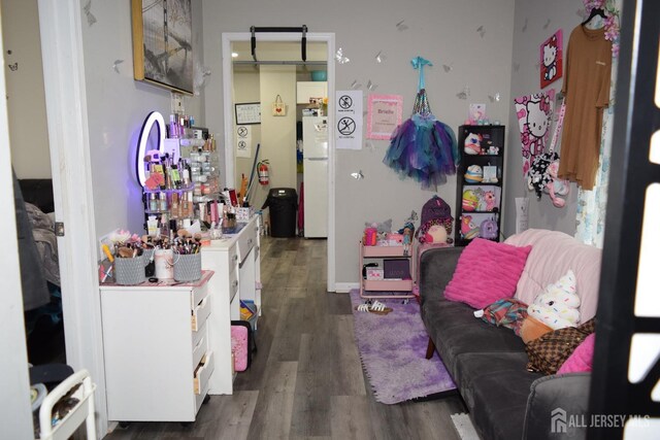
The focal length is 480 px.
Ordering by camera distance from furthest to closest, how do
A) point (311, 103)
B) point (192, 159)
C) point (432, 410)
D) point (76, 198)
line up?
1. point (311, 103)
2. point (192, 159)
3. point (432, 410)
4. point (76, 198)

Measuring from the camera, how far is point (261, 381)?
8.84 feet

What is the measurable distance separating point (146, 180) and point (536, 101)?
2718 mm

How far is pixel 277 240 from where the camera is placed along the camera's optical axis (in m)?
6.54

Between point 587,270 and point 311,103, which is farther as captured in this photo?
point 311,103

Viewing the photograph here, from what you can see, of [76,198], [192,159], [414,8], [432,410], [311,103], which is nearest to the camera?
[76,198]

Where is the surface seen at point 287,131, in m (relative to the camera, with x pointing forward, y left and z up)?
(6.89, 0.61, 1.26)

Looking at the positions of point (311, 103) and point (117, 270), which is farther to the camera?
point (311, 103)

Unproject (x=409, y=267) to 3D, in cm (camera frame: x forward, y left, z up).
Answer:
(409, -68, -40)

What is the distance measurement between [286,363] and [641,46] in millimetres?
2722

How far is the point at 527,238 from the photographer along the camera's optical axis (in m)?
2.79

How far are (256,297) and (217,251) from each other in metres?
1.19

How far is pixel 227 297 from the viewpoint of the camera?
97.8 inches

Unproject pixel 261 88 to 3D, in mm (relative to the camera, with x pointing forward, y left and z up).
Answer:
(6746, 957, 1842)

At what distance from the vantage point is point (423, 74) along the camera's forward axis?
4.07 metres

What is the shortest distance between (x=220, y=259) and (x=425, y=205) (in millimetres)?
2196

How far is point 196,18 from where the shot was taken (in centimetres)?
378

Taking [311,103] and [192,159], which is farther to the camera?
[311,103]

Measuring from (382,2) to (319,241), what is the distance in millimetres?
3276

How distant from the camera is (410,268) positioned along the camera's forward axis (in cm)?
409

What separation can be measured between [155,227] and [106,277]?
395 mm

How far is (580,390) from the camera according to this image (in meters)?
1.34

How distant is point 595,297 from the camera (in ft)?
6.53
